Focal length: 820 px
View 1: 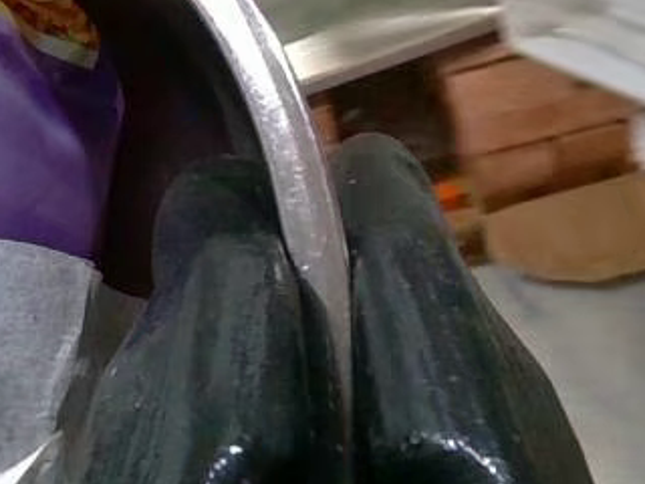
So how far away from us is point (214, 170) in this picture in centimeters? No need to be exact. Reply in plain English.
In this image, the depth of point (214, 170) is roughly 10 cm.
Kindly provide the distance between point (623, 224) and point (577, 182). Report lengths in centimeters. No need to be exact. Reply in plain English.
The segment joining point (623, 224) and point (577, 182) has a length of 8 cm.
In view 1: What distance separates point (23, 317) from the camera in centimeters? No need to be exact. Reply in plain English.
From the look of it, point (23, 317) is 9 cm from the camera.
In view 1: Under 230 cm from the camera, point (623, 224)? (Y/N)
Y
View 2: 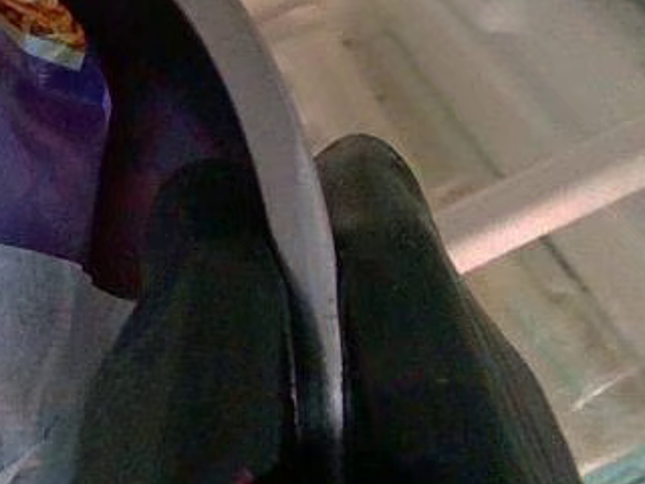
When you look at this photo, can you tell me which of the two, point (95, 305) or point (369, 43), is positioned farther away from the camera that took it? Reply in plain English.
Comparing point (369, 43) and point (95, 305), the more distant object is point (369, 43).
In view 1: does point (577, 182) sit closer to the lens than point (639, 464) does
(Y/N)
N
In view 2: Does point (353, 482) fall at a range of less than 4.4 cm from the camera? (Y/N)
N
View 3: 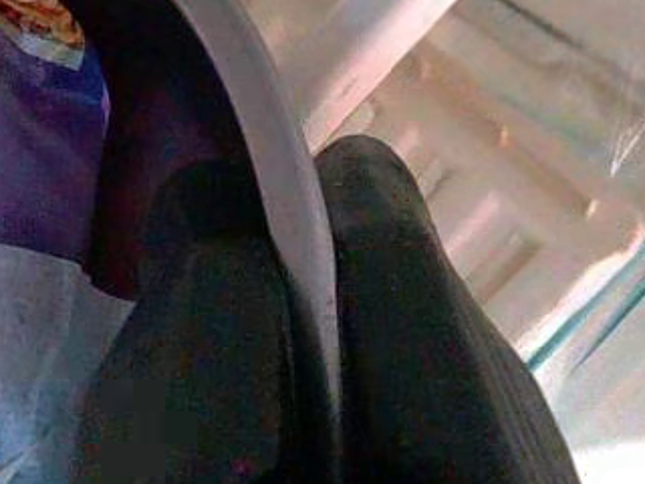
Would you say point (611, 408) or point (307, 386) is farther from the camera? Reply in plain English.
Between point (611, 408) and point (307, 386), the object deeper in the scene is point (611, 408).
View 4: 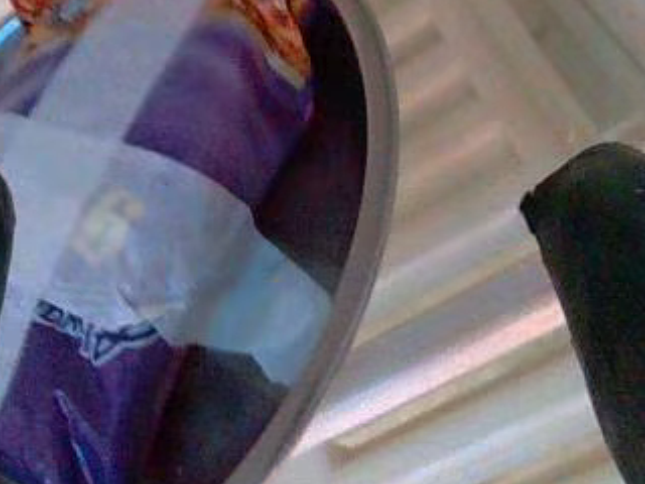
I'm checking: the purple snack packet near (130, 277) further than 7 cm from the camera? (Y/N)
Y
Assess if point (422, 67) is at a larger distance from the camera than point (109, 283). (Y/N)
Y
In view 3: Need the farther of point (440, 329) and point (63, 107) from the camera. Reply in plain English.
From the camera's viewpoint, the farther of point (440, 329) and point (63, 107) is point (63, 107).
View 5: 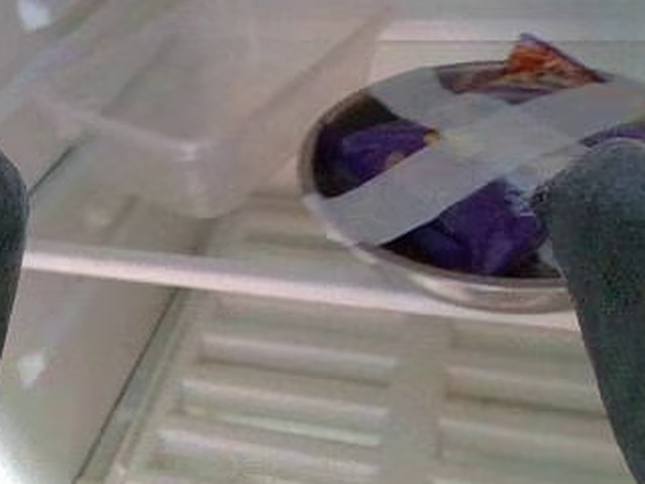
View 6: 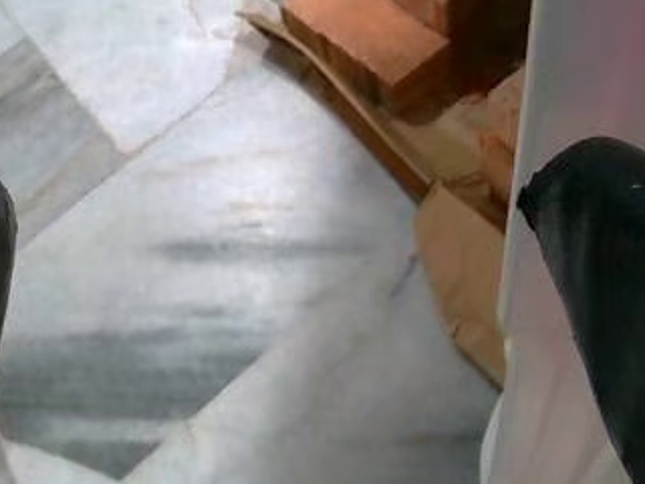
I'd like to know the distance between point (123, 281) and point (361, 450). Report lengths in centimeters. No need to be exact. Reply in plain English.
The estimated distance from point (361, 450) to point (123, 281) is 33 cm.
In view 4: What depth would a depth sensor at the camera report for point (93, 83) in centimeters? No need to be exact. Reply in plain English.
The image puts point (93, 83) at a depth of 15 cm.
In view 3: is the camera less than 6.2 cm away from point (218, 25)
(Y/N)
N
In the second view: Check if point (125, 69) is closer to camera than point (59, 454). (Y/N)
N
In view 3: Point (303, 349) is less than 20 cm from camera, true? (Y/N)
Y
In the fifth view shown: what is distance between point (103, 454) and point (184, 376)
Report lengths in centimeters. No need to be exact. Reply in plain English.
As the crow flies, point (103, 454) to point (184, 376) is 7 cm.
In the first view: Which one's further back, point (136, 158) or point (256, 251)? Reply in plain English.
When point (136, 158) and point (256, 251) are compared by camera distance, the farther is point (136, 158).
